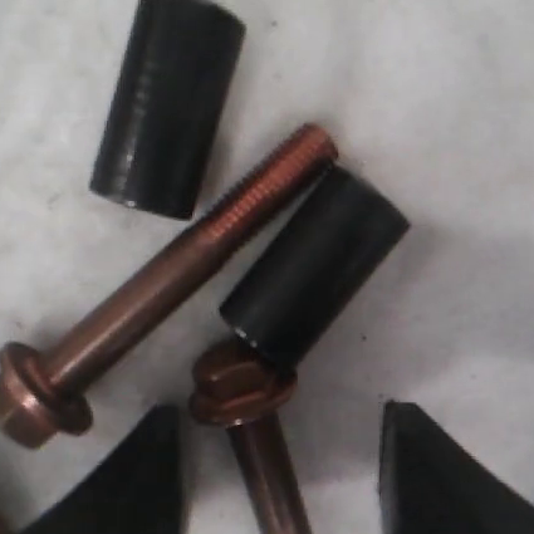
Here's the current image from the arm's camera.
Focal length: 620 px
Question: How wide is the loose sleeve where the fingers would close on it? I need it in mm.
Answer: about 18 mm

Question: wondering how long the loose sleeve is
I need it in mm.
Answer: about 35 mm

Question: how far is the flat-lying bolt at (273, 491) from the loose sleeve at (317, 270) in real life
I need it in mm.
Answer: about 46 mm

